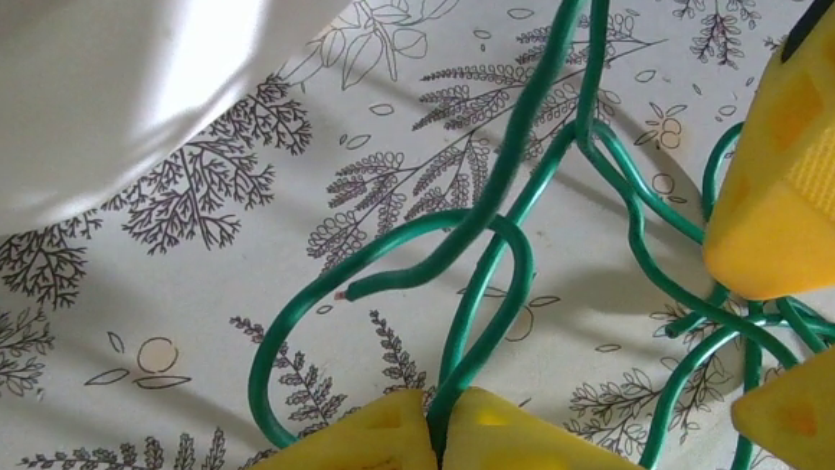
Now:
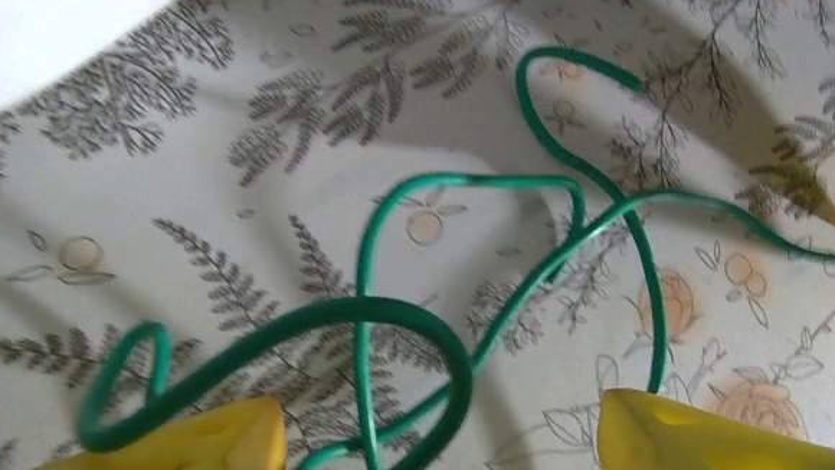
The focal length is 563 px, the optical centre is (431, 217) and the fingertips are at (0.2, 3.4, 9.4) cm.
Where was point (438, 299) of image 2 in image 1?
[532, 402]
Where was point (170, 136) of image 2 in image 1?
[248, 227]
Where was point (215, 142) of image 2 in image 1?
[293, 232]
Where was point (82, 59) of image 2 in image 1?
[162, 154]
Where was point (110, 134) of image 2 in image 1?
[188, 227]
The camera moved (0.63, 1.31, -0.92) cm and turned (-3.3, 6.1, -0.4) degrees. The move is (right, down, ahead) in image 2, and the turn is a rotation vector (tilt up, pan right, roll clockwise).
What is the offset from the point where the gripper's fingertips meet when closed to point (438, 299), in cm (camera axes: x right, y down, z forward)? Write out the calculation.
In image 1: (532, 402)
Lens distortion: small
Without the rotation = (532, 402) rotated by (3.3, -6.1, 0.4) degrees = (469, 365)
Disparity in y = 365 − 299 = 66 px
Pixels from centre = 365 − 217 = 148 px
Depth = (focal length × move down − pixels from centre × move ahead) ÷ disparity = (563 × 1.31 − 148 × (-0.92)) ÷ 66 = (737.53 − (-136.16)) ÷ 66 = 873.69 ÷ 66 = 13.2 cm
Right of the camera = (x − centre x) × depth ÷ focal length = (438 − 431) × 13.2 ÷ 563 = 0.2 cm
Down from the camera = (y − centre y) × depth ÷ focal length = (299 − 217) × 13.2 ÷ 563 = 1.9 cm
Offset = (right, down, depth) − fingertips = (0.2, 1.9, 13.2) − (0.2, 3.4, 9.4) = (0.0, -1.5, 3.8) cm
Between the fingers? no
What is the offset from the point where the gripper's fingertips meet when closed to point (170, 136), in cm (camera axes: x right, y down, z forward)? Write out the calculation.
In image 1: (248, 227)
Lens distortion: small
Without the rotation = (248, 227) rotated by (3.3, -6.1, 0.4) degrees = (179, 193)
Disparity in y = 193 − 136 = 57 px
Pixels from centre = 193 − 217 = -24 px
Depth = (focal length × move down − pixels from centre × move ahead) ÷ disparity = (563 × 1.31 − (-24) × (-0.92)) ÷ 57 = (737.53 − 22.08) ÷ 57 = 715.45 ÷ 57 = 12.6 cm
Right of the camera = (x − centre x) × depth ÷ focal length = (170 − 431) × 12.6 ÷ 563 = -5.8 cm
Down from the camera = (y − centre y) × depth ÷ focal length = (136 − 217) × 12.6 ÷ 563 = -1.8 cm
Offset = (right, down, depth) − fingertips = (-5.8, -1.8, 12.6) − (0.2, 3.4, 9.4) = (-6.0, -5.2, 3.2) cm
Between the fingers? no
